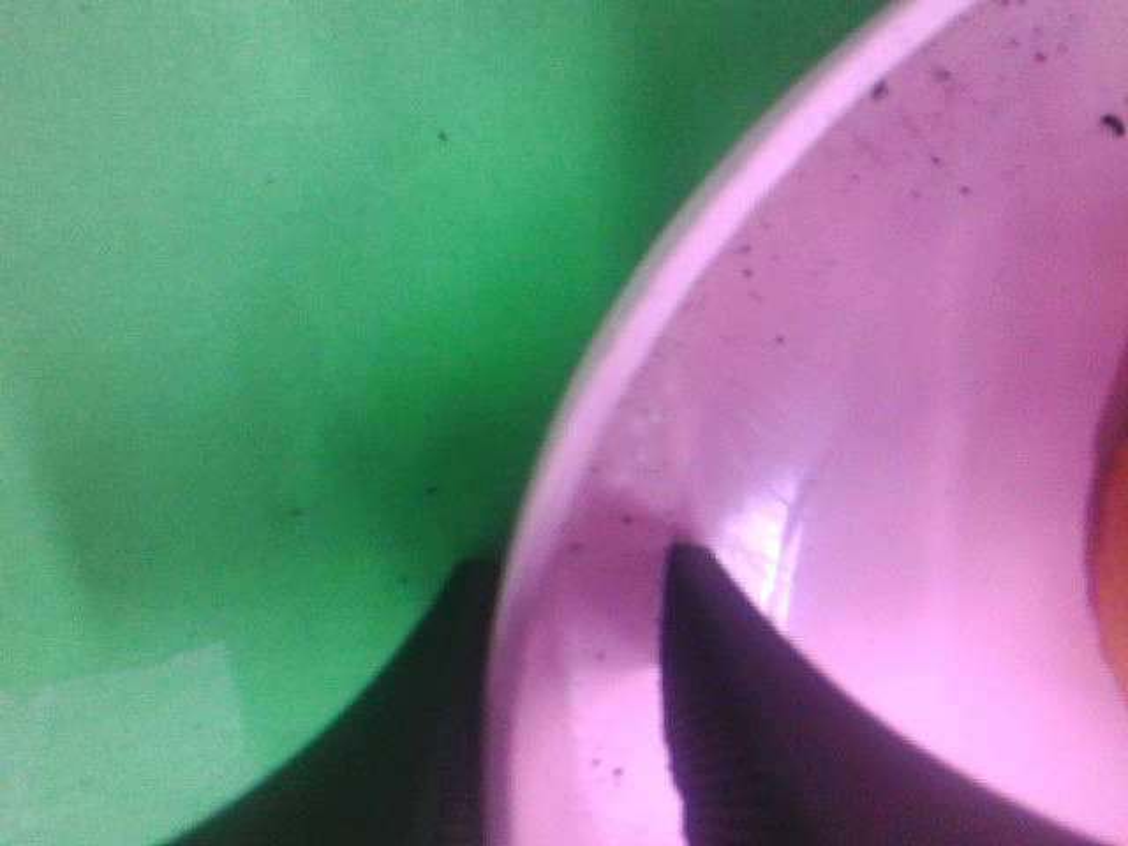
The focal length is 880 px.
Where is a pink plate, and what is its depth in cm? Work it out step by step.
Pixel: (882, 353)
Edge pixels: (556, 423), (1102, 423)
Span in the image = 1102 − 556 = 546 px
True span ≈ 7.6 cm
Depth = focal length × true span / span in the image = 880 × 7.6 / 546 = 12.2 cm
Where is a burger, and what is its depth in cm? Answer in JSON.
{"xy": [1114, 531], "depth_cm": 12.7}
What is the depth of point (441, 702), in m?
0.08
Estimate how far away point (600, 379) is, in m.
0.11
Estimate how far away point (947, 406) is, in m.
0.12
